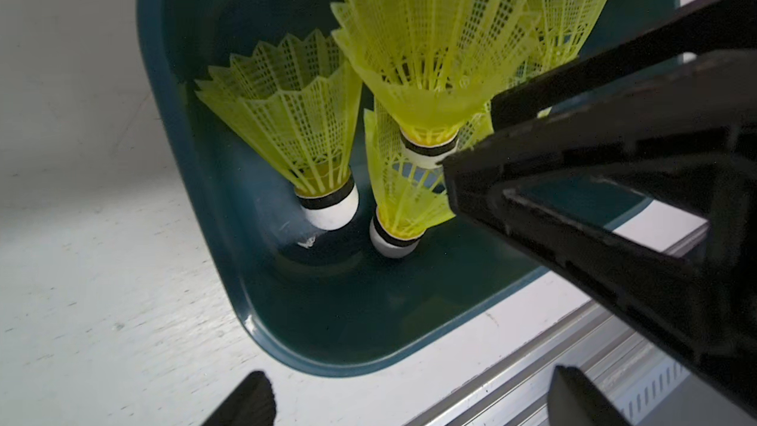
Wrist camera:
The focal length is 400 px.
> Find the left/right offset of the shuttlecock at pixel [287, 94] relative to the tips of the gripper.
About 4.5 centimetres left.
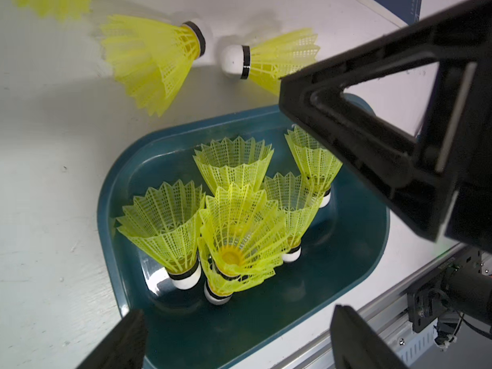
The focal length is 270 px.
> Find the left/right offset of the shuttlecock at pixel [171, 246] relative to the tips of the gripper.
About 4.8 centimetres left.
